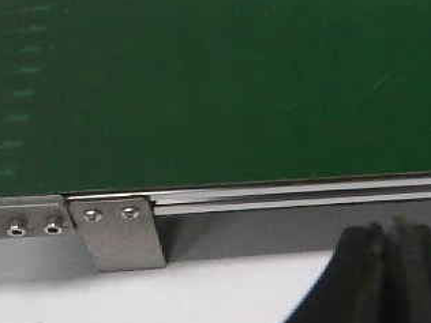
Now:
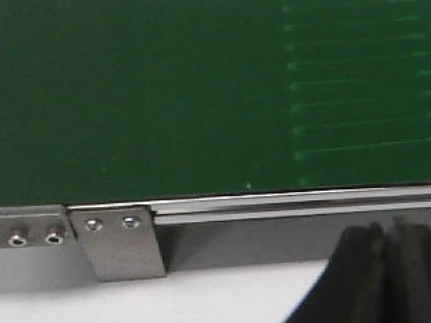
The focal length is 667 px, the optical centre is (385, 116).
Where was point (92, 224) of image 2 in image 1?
[91, 214]
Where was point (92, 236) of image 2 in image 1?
[91, 226]
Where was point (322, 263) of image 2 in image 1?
[323, 258]
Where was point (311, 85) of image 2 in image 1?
[311, 75]
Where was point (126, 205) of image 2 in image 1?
[125, 195]
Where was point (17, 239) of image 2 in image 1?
[16, 229]
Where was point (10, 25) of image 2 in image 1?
[8, 14]
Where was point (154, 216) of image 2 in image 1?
[154, 206]
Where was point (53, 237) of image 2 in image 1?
[52, 228]
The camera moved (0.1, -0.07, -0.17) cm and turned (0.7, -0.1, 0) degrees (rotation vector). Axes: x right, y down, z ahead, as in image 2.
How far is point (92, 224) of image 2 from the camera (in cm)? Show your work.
In image 1: (91, 214)
Lens distortion: small
Without the rotation = (91, 214) rotated by (-0.7, 0.1, 0) degrees = (92, 222)
Shift in y = 222 - 224 = -2 px, too small to triangulate
Depth by eye ≈ 29.9 cm
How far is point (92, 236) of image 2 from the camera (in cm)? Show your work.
In image 1: (91, 226)
Lens distortion: small
Without the rotation = (91, 226) rotated by (-0.7, 0.1, 0) degrees = (92, 234)
Shift in y = 234 - 236 = -2 px, too small to triangulate
Depth by eye ≈ 30.8 cm
